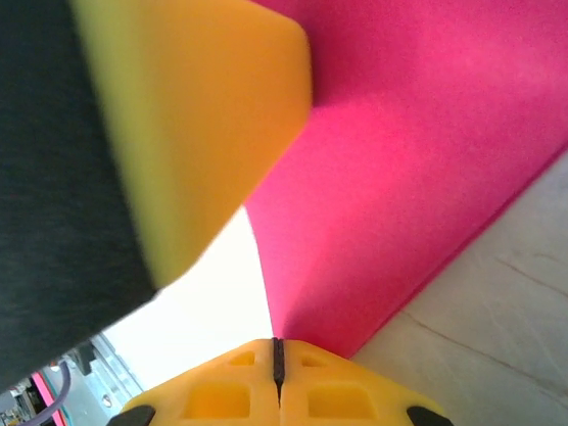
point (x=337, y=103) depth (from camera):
65 mm
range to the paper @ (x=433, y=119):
55 mm
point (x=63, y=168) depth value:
36 mm
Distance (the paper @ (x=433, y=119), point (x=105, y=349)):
264 mm
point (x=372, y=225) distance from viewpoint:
69 mm
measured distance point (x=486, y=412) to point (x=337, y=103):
57 mm
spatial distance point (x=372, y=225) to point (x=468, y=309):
20 mm
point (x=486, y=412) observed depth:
67 mm
